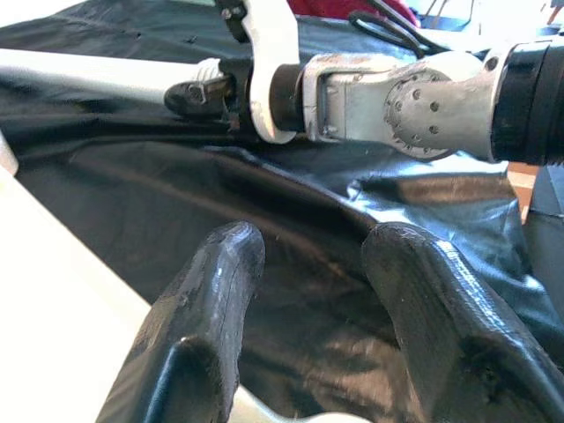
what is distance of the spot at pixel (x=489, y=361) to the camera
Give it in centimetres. Close to 5.7 cm.
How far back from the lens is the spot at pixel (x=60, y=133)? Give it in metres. The spot at pixel (x=60, y=133) sits about 0.270 m away.
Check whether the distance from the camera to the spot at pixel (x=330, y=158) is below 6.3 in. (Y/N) N
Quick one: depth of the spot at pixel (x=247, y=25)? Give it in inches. I'd say 9.1 in.
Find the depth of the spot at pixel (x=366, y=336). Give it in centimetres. Looks like 17.3 cm.
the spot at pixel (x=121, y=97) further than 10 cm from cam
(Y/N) Y
